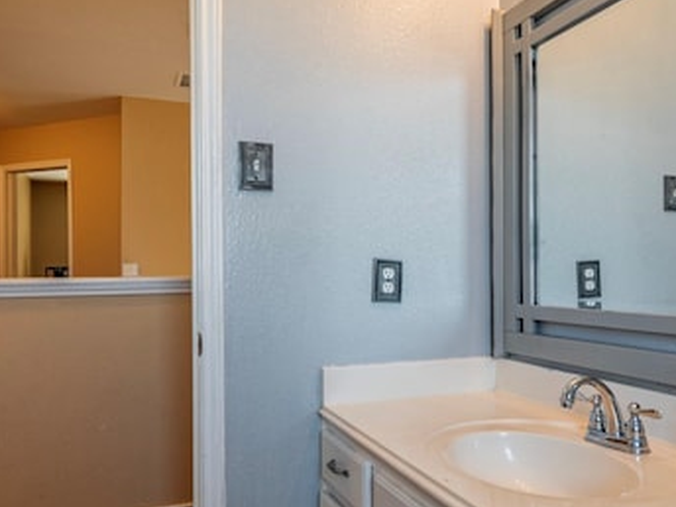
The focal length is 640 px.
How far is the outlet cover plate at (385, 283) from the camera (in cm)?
168.6
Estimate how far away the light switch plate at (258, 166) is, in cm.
155.2
